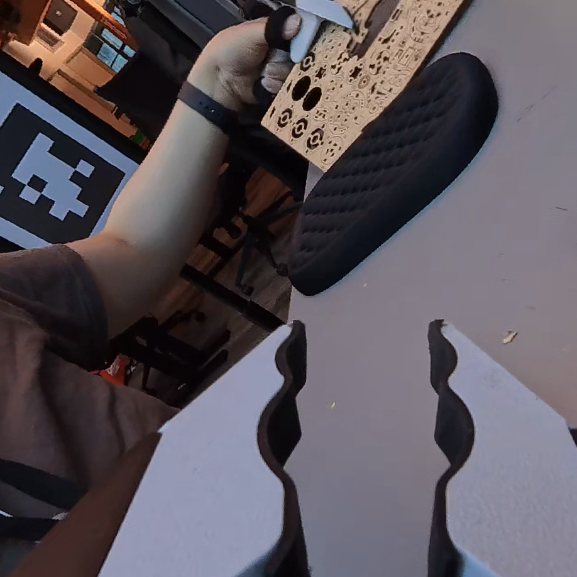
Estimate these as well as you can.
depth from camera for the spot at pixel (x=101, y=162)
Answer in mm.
Close to 848 millimeters.
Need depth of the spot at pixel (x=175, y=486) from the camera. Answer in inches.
About 3.2 inches.
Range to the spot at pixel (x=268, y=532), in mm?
71 millimeters or so.
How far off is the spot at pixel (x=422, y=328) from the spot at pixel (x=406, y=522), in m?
0.094 meters or so.
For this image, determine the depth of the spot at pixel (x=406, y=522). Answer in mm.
Maybe 177 millimeters.
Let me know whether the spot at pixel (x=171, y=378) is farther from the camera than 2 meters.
yes
